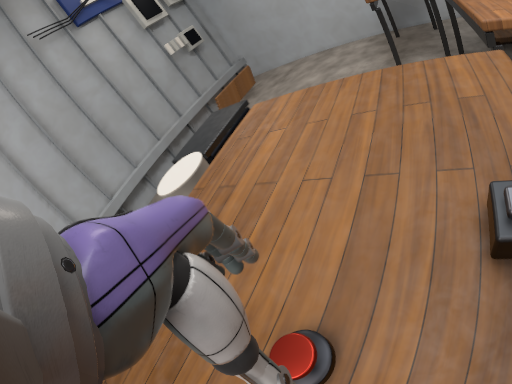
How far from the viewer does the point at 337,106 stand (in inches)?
31.64

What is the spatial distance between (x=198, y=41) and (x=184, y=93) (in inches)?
39.68

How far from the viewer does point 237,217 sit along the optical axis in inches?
27.29

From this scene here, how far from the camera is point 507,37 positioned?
1461mm

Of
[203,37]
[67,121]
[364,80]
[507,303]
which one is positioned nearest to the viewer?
[507,303]

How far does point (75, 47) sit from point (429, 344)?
13.601 ft

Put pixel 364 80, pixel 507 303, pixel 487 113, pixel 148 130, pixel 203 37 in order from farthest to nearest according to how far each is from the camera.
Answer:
pixel 203 37 > pixel 148 130 > pixel 364 80 > pixel 487 113 > pixel 507 303

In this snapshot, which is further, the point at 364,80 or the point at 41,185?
the point at 41,185

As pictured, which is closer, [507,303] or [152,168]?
[507,303]

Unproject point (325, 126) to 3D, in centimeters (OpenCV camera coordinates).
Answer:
(20.9, -19.7, 76.1)

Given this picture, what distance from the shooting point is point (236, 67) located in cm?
471.2

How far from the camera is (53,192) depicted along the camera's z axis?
2.510 meters

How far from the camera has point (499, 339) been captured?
0.199 metres

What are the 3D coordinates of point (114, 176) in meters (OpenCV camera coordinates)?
(-1.858, -0.204, 3.139)

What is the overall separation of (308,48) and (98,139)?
370.9 centimetres

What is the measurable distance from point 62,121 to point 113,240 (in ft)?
11.671

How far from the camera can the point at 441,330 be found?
0.863 ft

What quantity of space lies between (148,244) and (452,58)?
0.994 m

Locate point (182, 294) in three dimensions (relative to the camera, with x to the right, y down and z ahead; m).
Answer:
(-0.024, 0.034, 0.081)

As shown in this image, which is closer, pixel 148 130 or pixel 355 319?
pixel 355 319

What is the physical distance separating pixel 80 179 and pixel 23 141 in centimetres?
89.7

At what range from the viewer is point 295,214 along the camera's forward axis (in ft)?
1.913

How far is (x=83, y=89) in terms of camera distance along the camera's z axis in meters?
2.768
